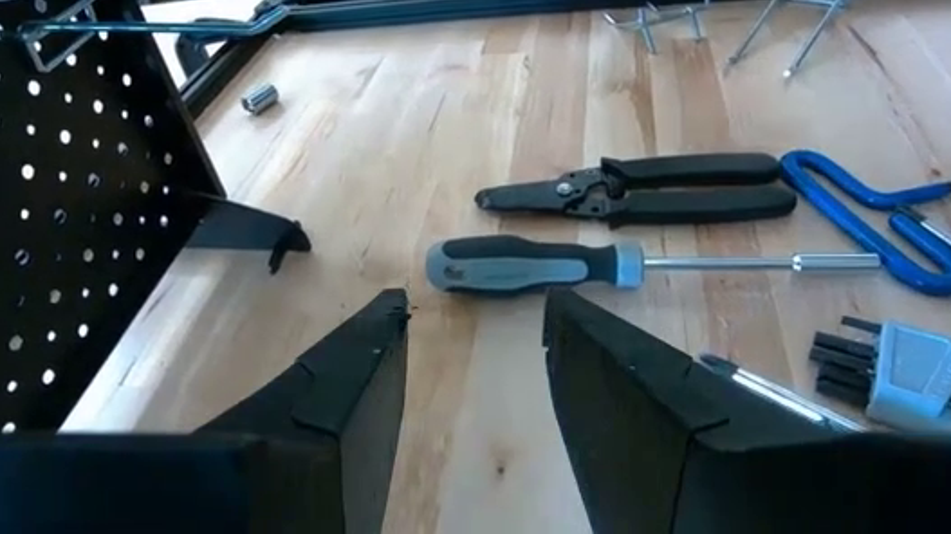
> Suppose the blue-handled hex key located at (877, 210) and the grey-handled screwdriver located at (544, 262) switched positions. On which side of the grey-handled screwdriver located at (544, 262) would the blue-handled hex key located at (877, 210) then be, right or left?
left
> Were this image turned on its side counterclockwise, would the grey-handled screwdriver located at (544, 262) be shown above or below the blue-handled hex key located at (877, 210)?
below
